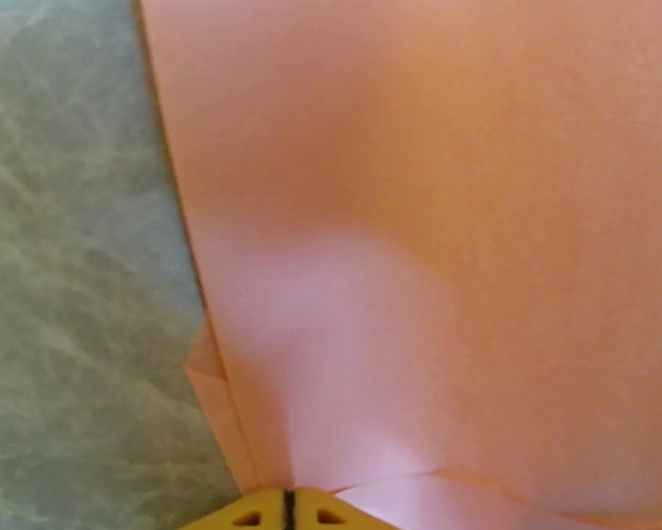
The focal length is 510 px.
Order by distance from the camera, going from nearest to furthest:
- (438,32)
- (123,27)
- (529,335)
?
(123,27) < (438,32) < (529,335)

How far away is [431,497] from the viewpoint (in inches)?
4.19

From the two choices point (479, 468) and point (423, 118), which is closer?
point (423, 118)

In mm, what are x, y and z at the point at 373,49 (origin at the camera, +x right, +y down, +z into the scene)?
(7, -33, 74)

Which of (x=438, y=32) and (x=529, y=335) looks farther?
(x=529, y=335)

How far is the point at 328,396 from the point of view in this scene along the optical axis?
0.285ft

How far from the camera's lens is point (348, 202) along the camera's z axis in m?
0.078

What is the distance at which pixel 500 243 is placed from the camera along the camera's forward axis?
93 millimetres

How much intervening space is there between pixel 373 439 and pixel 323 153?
55 mm

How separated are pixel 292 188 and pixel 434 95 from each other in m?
0.031

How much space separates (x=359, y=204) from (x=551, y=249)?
45 millimetres

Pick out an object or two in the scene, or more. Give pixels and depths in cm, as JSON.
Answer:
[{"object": "paper", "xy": [432, 185], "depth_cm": 8.5}]

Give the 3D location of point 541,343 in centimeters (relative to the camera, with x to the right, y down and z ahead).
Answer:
(4.6, 1.7, 10.1)

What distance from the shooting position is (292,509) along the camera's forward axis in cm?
8.0

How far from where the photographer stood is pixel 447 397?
0.323 ft

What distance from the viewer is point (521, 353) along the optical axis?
101 millimetres

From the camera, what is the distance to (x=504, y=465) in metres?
0.110

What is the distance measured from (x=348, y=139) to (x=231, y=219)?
22 mm
